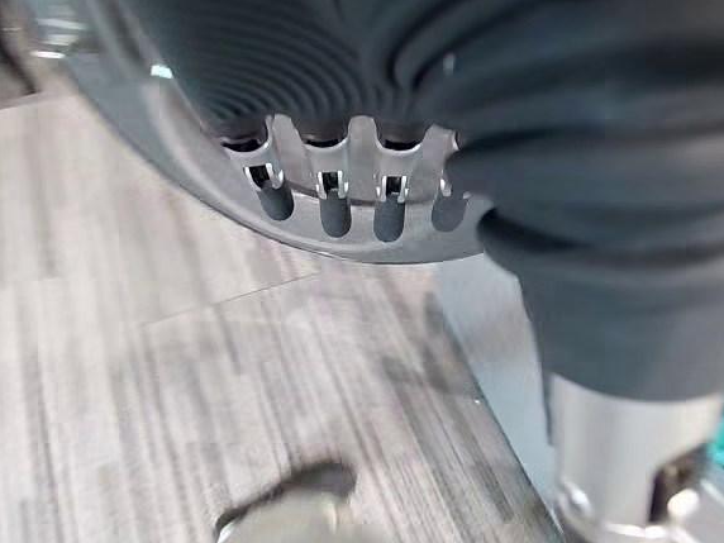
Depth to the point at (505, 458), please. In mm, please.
Looks like 562 mm.
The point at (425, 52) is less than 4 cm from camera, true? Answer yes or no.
No
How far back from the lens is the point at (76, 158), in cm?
I'd estimate 72.6 cm.
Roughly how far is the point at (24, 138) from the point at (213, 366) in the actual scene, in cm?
About 56.4 cm apart.
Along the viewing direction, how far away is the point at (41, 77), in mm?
Estimated at 806 mm.
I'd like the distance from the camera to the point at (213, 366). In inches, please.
I'd say 22.9 in.
